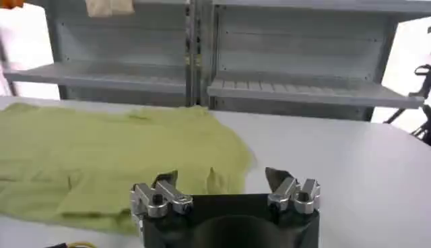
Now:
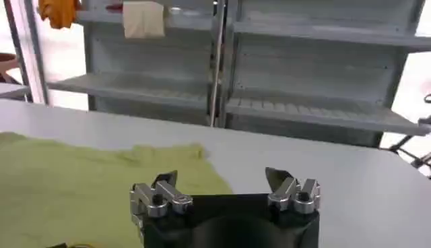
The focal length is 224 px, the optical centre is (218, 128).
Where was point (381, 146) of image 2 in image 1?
[373, 121]
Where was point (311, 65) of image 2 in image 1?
[297, 41]
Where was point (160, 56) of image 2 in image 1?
[134, 39]
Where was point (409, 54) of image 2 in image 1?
[399, 25]
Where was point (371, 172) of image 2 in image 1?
[372, 148]
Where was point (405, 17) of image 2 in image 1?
out of view
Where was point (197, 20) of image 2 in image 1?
out of view
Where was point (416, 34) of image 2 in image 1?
[406, 2]
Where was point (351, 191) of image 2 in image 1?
[353, 172]
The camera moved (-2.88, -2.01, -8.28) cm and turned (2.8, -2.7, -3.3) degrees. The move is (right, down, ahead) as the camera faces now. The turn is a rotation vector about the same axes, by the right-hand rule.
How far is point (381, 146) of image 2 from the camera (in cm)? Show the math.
In image 1: (373, 121)
Lens distortion: small
Without the rotation = (373, 121) rotated by (-2.8, 2.7, 3.3) degrees = (389, 141)
Parallax in x = 389 − 381 = 8 px, too small to triangulate
Depth ≈ 137.7 cm
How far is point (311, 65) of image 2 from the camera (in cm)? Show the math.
In image 1: (297, 41)
Lens distortion: small
Without the rotation = (297, 41) rotated by (-2.8, 2.7, 3.3) degrees = (312, 57)
Parallax in y = 57 − 65 = -8 px, too small to triangulate
Depth ≈ 130.1 cm
